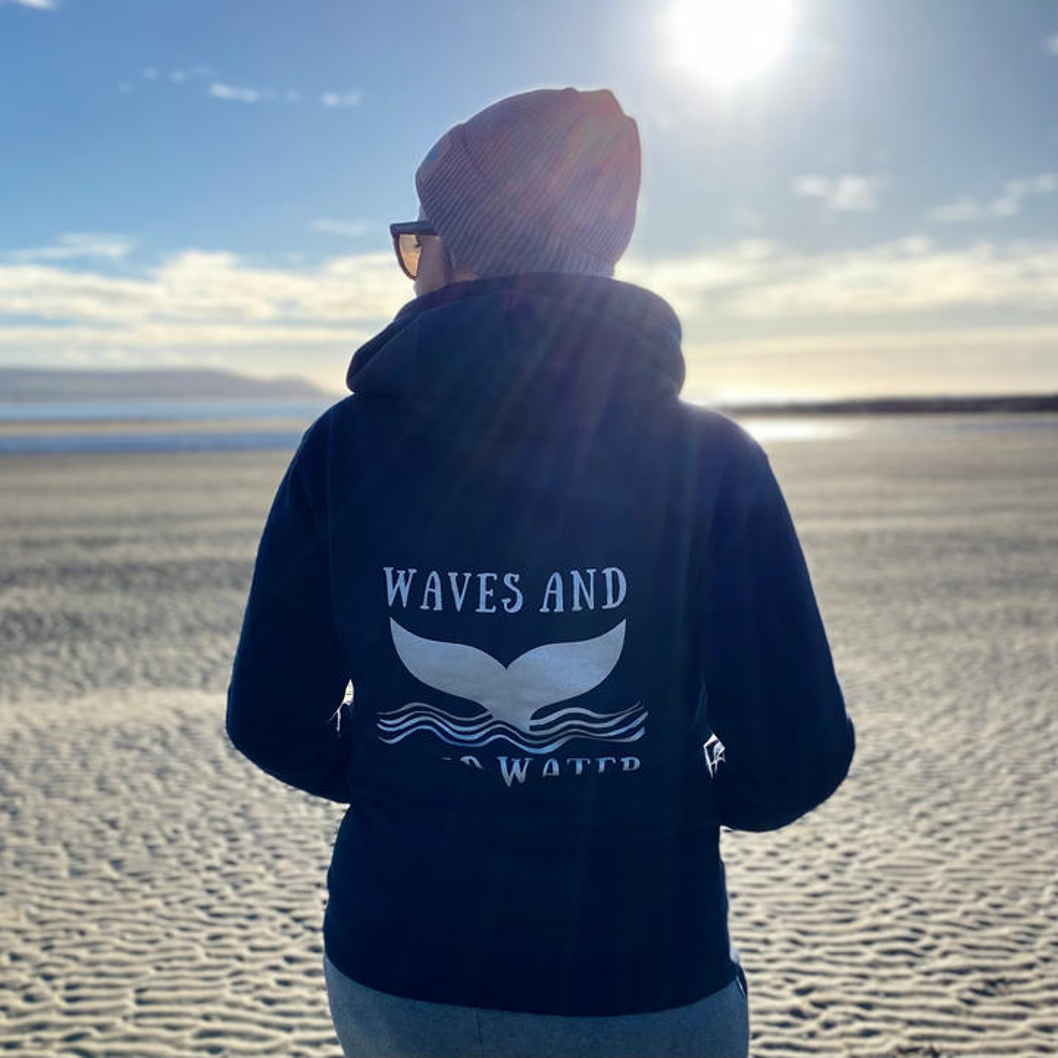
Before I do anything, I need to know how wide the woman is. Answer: Close to 56 cm.
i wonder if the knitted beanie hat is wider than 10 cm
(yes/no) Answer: yes
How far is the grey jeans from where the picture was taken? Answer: Looks like 153 cm.
